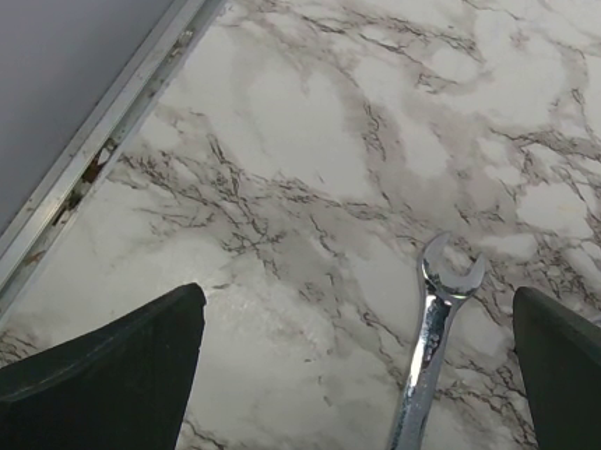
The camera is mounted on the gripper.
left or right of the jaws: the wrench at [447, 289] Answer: right
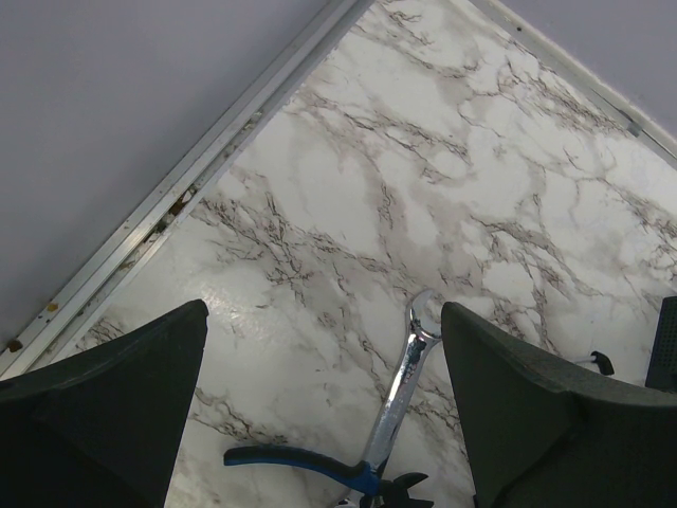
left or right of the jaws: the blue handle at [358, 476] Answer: right
